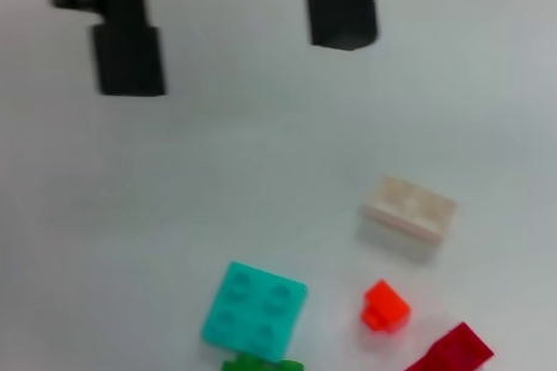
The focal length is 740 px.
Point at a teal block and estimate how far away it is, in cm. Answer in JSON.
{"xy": [256, 307], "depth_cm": 26.8}
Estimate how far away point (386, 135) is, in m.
0.296
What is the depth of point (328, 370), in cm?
26.6
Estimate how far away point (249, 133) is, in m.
0.303
